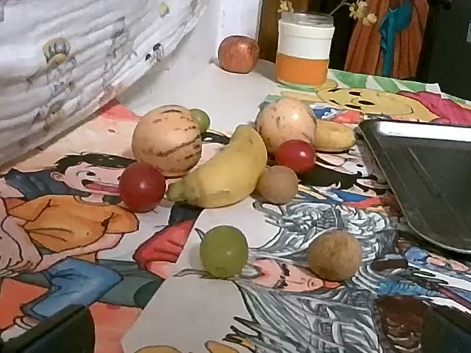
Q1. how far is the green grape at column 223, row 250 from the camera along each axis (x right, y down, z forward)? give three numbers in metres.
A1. (-0.017, 0.033, 0.259)

